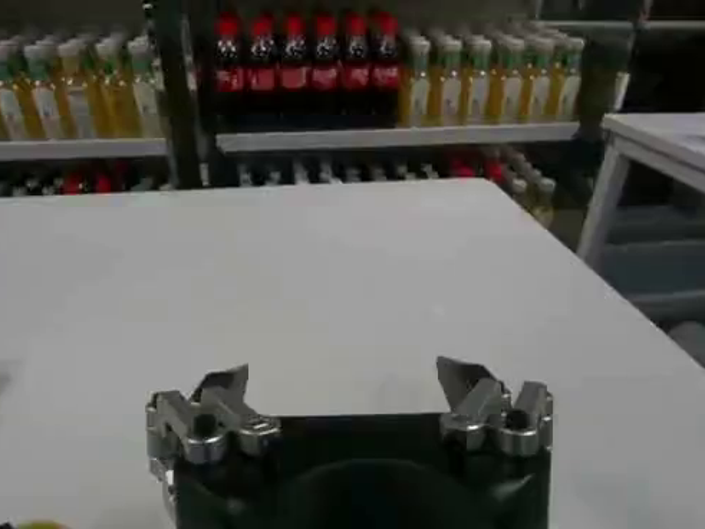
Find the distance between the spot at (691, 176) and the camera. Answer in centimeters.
It's about 87.1 cm away.

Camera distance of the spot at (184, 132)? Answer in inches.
Looks like 39.4 in.

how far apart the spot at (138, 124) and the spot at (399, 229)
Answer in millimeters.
About 815 mm, straight-line.

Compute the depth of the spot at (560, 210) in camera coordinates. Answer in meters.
That's 1.314 m.

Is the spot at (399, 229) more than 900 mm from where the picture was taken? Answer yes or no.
No.

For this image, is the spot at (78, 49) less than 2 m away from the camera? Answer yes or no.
Yes.

